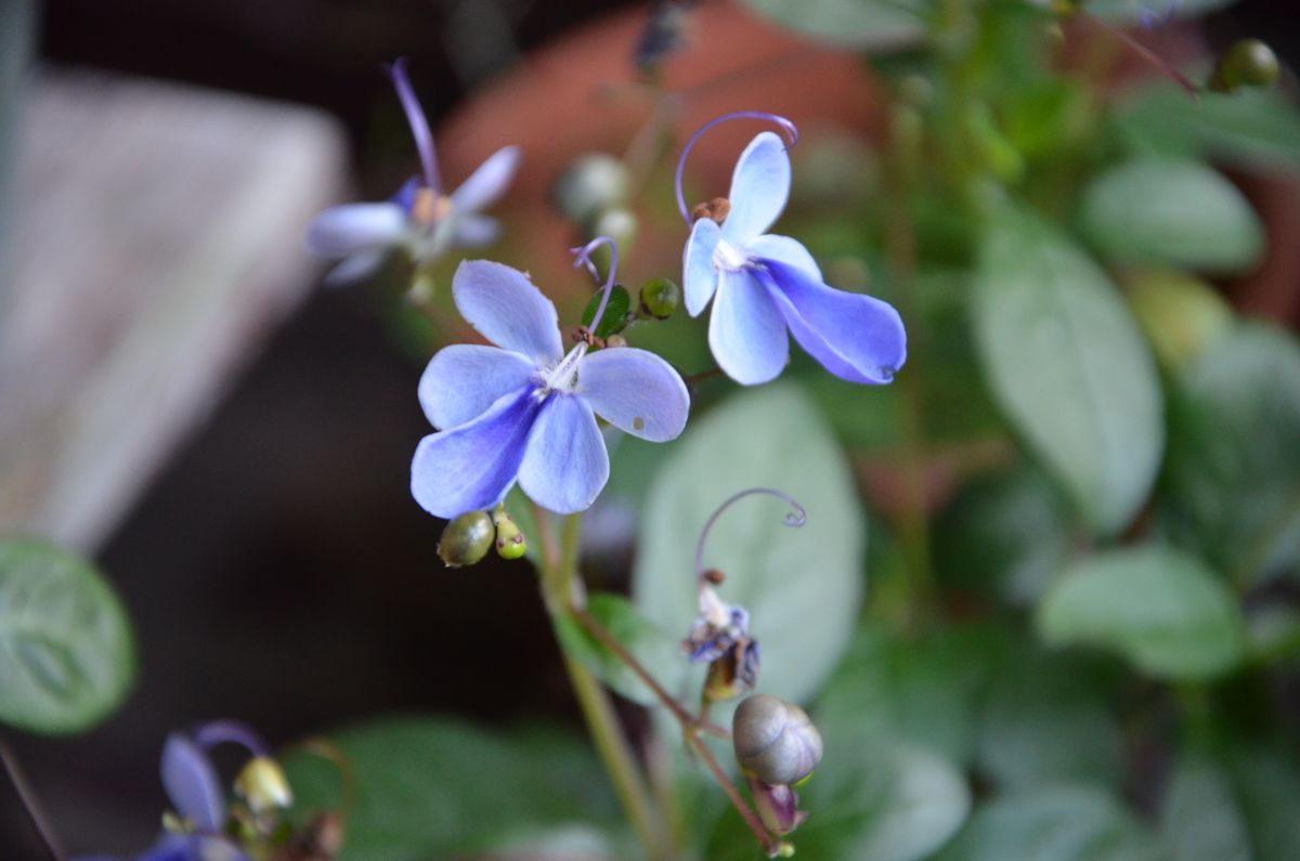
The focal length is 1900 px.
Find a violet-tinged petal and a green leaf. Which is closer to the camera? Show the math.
Violet-tinged petal: at (840, 325), depth: about 17.3 cm
Green leaf: at (1068, 367), depth: about 25.6 cm
Comparison: 17.3 < 25.6
Closer to the camera: violet-tinged petal
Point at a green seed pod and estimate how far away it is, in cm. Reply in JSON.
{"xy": [775, 740], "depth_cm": 17.7}
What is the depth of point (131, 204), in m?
0.336
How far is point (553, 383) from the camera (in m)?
0.169
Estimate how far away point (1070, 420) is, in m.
0.251
